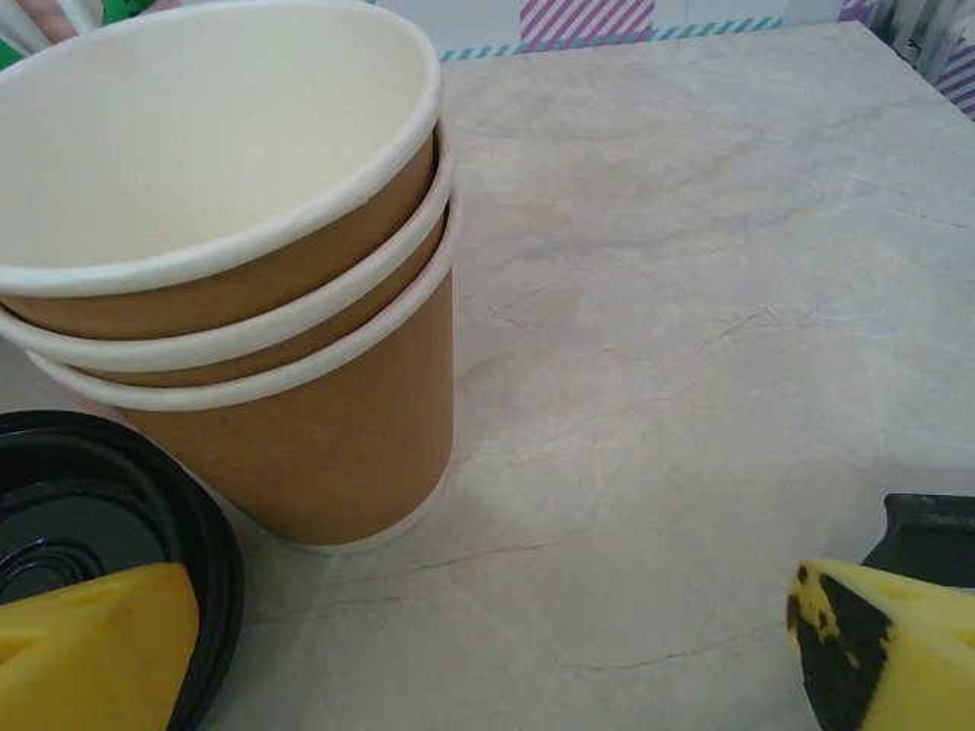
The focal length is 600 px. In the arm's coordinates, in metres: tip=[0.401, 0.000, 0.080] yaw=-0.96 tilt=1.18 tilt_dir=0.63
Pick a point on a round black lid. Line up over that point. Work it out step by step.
Round black lid: pixel (107, 532)
Where the gripper would land: (506, 700)
Error right in the image ~ -0.097 m
Error up in the image ~ 0.032 m
Image right, in the arm's axes = (cos(yaw), sin(yaw)) = (cos(-0.96), sin(-0.96)) = (0.574, -0.819)
Image up, in the arm's axes = (-sin(yaw), cos(yaw)) = (0.819, 0.574)
Move = error right * image right + error up * image up = -0.097 * (0.574, -0.819) + 0.032 * (0.819, 0.574) = (-0.029, 0.098) m
Target = tip + move = (0.401, 0.000) + (-0.029, 0.098) = (0.372, 0.098) m
Distance to move = sqrt((-0.029)**2 + 0.098**2) = 0.102 m
Lined up already (within 0.02 m)? 0.102 >= 0.02, so no
